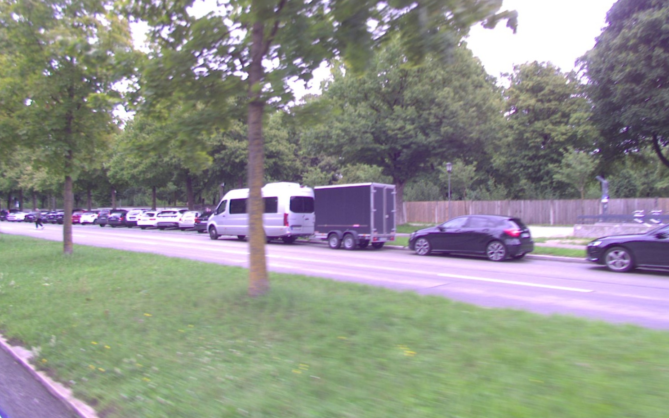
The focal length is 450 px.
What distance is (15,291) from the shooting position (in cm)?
756

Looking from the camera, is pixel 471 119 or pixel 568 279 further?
pixel 471 119

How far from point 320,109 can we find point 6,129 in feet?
27.0

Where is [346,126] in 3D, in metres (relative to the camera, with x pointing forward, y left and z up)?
(21.67, -0.62, 3.90)

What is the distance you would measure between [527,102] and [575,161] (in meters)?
7.72

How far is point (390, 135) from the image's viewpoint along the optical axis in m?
23.5

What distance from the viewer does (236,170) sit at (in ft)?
116

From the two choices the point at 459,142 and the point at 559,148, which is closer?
the point at 459,142

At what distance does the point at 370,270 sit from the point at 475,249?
14.4 ft

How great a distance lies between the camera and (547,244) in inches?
677

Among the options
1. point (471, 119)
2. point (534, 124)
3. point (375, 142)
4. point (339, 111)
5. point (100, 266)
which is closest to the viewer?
point (339, 111)

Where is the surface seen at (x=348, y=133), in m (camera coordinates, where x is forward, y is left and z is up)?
(22.64, -0.73, 3.74)

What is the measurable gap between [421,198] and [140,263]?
98.9 feet

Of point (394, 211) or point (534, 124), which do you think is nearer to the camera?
point (394, 211)

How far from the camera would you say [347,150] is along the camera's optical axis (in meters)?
22.2

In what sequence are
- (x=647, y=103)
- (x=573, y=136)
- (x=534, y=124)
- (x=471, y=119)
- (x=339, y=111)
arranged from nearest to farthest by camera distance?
(x=339, y=111) → (x=471, y=119) → (x=647, y=103) → (x=573, y=136) → (x=534, y=124)

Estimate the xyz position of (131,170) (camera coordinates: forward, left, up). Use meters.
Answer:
(38.43, 16.90, 3.18)

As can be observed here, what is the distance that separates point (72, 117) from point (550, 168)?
104 ft

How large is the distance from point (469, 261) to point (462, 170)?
19.8 m

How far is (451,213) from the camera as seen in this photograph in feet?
119

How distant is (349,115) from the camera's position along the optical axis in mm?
21681

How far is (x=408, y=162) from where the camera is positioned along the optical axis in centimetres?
2545

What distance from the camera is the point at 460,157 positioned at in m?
26.2
